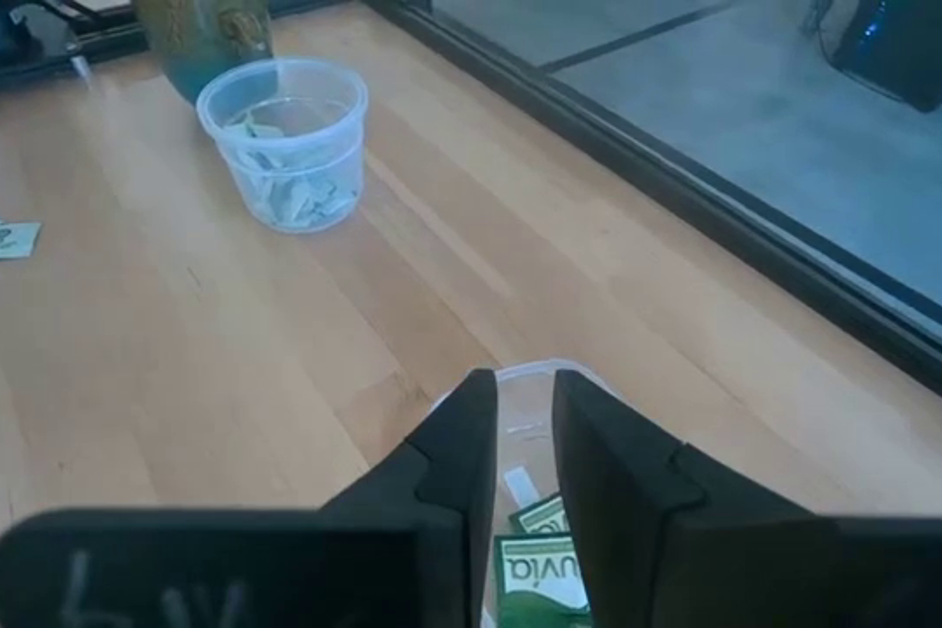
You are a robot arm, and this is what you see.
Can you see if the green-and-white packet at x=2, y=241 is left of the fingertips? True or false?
true
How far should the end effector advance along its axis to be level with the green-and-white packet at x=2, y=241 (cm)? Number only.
29.3
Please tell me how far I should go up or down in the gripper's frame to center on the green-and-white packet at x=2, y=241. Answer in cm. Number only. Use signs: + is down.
3.7
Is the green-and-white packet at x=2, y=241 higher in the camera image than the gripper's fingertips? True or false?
true
